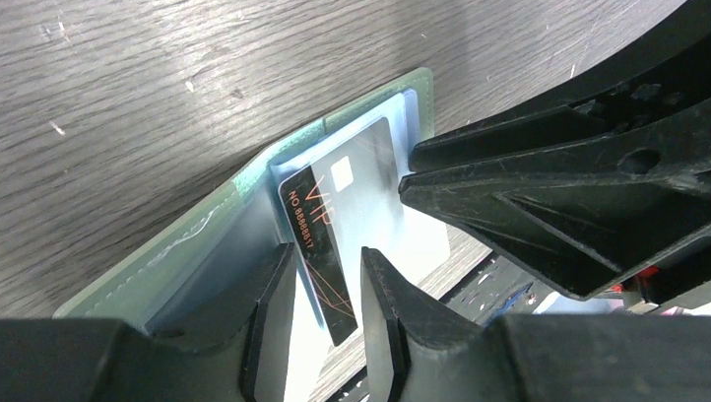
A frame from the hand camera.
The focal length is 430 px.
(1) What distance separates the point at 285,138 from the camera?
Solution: 0.14 meters.
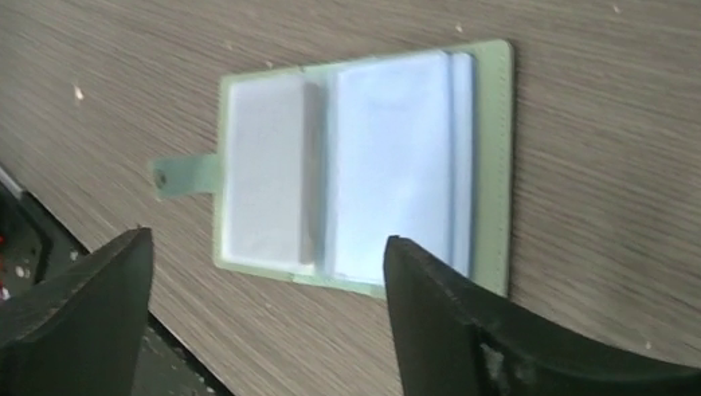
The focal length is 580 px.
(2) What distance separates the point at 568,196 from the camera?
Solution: 0.21 meters.
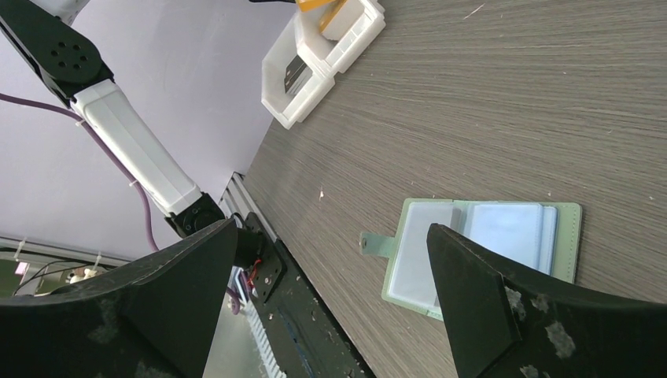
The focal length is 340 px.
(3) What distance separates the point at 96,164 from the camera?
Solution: 0.68 meters.
